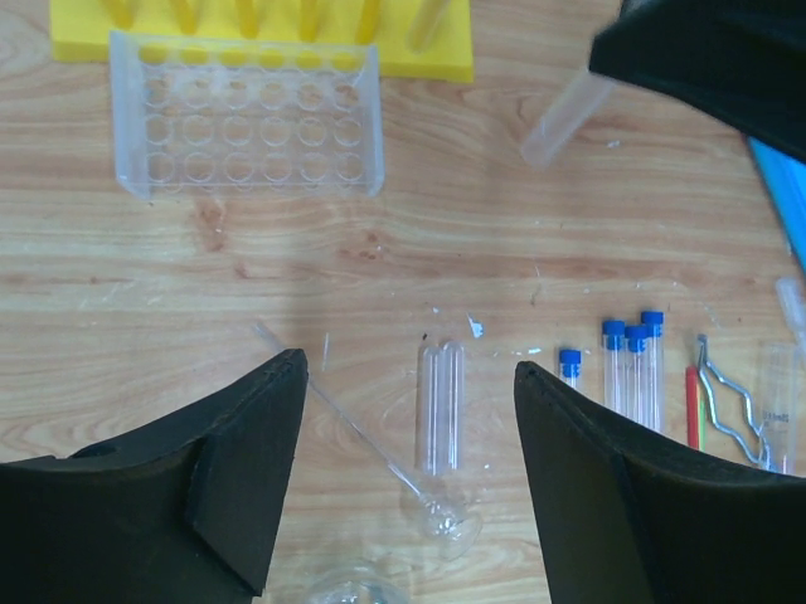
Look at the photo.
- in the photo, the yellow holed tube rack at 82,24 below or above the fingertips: above
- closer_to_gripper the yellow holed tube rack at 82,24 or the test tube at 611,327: the test tube
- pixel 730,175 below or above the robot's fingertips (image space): above
